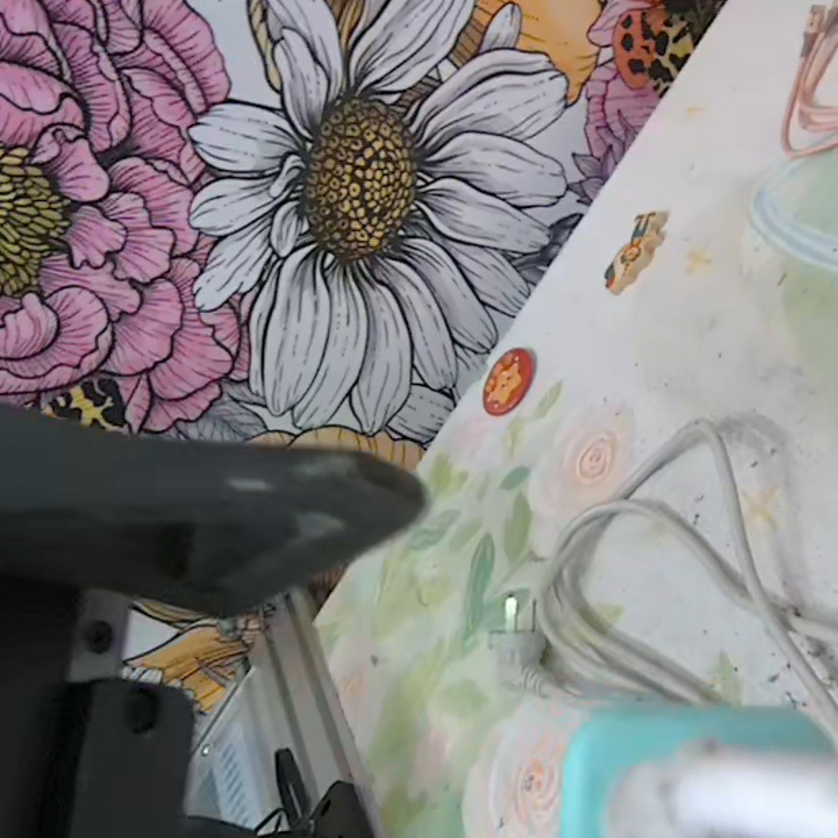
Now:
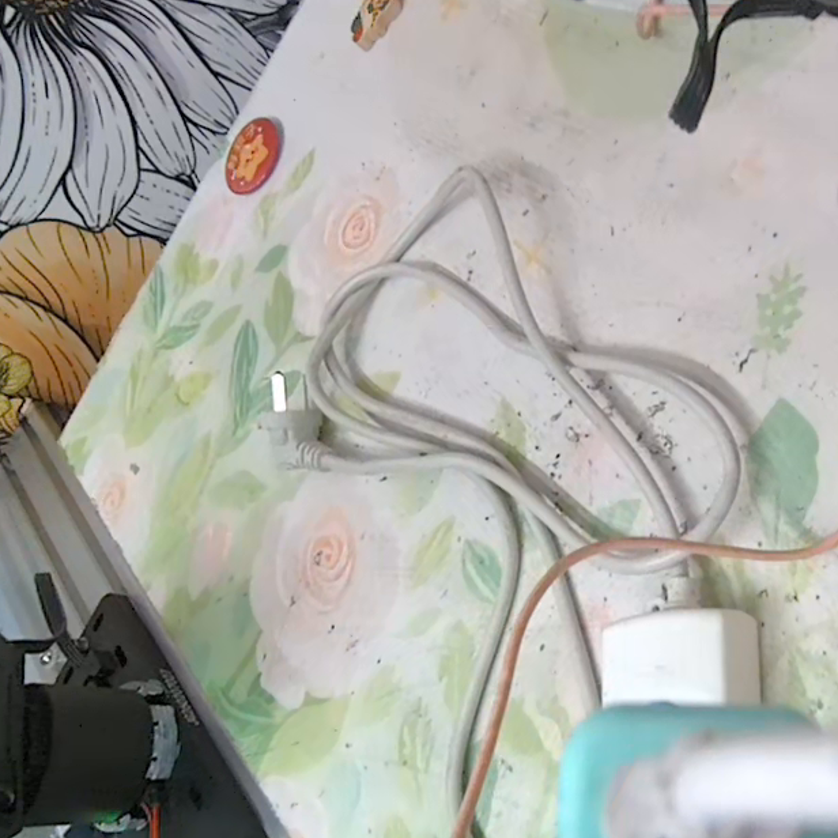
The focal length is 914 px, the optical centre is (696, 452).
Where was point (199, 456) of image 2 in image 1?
[431, 659]
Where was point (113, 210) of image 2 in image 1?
[385, 417]
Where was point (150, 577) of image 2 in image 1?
[375, 771]
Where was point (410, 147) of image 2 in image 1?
[648, 388]
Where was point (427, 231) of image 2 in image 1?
[658, 471]
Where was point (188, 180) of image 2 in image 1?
[450, 393]
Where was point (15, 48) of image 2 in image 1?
[330, 286]
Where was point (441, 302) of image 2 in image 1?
[667, 544]
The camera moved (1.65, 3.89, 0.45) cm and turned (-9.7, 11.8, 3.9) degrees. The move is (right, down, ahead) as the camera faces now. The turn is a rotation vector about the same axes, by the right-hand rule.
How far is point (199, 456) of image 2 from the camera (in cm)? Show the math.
Match in image 1: (431, 659)
Lens distortion: small, but non-square pixels can throw off triangulation
Estimated depth: about 53.7 cm
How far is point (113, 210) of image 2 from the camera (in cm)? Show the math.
Match in image 1: (385, 417)
Lens distortion: small, but non-square pixels can throw off triangulation
Estimated depth: about 64.3 cm
